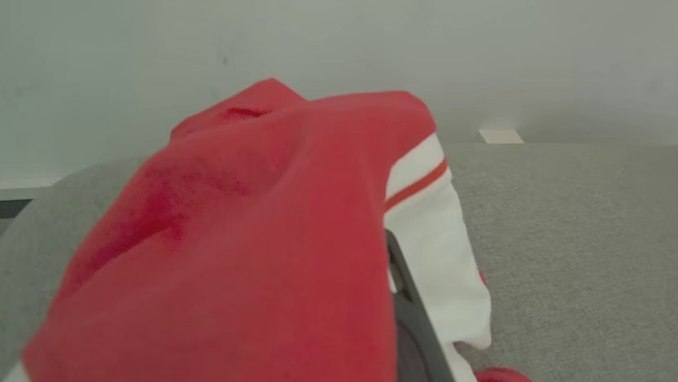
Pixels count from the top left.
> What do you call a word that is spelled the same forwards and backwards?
It is called a palindrome.
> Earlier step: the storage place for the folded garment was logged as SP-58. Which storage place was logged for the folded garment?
SP-58
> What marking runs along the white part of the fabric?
A thin red-orange stripe
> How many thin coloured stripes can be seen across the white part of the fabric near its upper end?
There is one thin stripe.
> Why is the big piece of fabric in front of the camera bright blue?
It isn't blue; the big piece of fabric is mostly red.
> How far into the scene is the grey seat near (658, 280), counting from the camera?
about 21.1 centimeters
